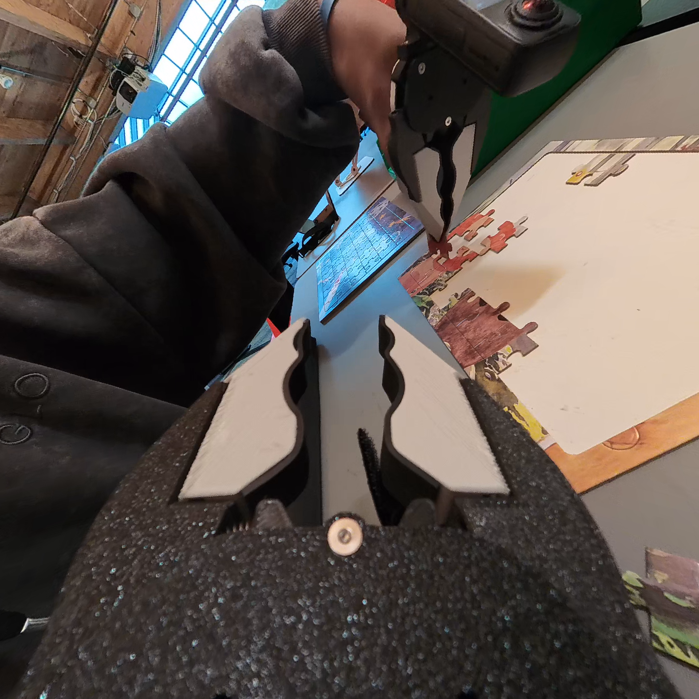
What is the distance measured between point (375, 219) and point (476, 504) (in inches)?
24.33

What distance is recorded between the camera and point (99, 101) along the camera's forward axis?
3831mm

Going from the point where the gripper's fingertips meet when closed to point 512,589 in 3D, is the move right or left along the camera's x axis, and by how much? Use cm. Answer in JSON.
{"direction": "right", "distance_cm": 2.6}

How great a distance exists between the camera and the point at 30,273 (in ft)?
0.860

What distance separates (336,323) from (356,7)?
312mm

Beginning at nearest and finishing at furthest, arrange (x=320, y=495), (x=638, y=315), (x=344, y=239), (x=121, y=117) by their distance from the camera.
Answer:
(x=638, y=315) → (x=320, y=495) → (x=344, y=239) → (x=121, y=117)

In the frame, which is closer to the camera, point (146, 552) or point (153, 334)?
point (146, 552)

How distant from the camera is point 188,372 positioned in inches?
14.60

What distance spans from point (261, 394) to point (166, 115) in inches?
276.24

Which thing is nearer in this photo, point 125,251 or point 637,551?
point 637,551

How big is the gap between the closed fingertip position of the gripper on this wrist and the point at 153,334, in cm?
27.6

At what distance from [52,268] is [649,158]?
19.85 inches

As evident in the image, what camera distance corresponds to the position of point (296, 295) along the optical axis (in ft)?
2.295

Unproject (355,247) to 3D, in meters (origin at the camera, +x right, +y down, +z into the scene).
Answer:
(0.012, -0.202, 0.582)

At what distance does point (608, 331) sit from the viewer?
169 mm

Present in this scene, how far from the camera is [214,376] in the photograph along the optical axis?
40.0 cm

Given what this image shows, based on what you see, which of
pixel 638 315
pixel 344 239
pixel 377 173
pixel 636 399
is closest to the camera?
pixel 636 399

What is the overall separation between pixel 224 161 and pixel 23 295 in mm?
221

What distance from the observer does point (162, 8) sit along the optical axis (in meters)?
3.656

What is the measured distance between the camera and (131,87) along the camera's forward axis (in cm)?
350.4

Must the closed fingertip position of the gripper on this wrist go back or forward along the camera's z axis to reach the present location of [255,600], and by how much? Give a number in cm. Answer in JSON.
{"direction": "back", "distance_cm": 10.8}

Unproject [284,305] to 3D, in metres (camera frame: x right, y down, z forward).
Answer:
(-0.204, -0.138, 0.915)

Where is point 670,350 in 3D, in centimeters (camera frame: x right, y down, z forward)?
(15.8, 0.0, 14.4)

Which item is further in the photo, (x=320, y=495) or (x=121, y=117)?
(x=121, y=117)

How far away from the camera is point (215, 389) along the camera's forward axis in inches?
3.56

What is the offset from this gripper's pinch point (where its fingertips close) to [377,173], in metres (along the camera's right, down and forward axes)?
(0.082, -0.496, 0.698)

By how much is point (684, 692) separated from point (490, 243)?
0.294 m
